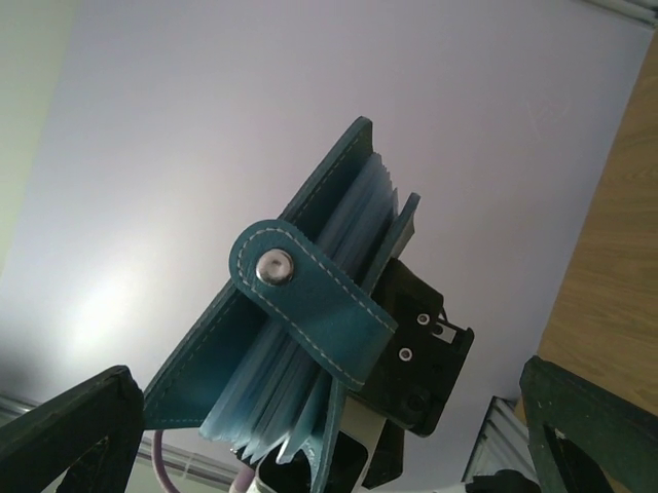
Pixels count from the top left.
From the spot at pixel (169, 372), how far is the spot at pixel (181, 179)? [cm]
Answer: 65.7 cm
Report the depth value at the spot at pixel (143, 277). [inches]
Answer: 28.0 in
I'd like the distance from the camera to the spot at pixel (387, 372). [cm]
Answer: 19.6 cm
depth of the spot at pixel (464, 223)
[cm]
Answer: 70.8 cm
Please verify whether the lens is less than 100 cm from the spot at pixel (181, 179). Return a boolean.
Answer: True
